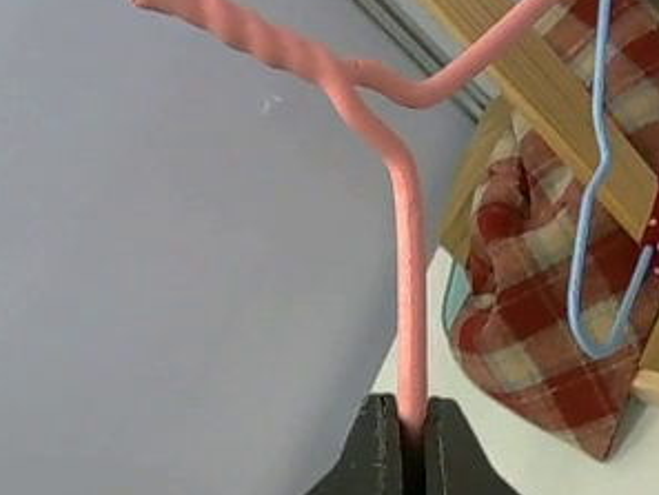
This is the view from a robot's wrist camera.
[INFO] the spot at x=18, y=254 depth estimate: 0.87 metres
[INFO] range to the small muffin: not found
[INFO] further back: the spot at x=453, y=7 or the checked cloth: the checked cloth
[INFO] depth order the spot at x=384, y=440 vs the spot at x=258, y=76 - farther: the spot at x=258, y=76
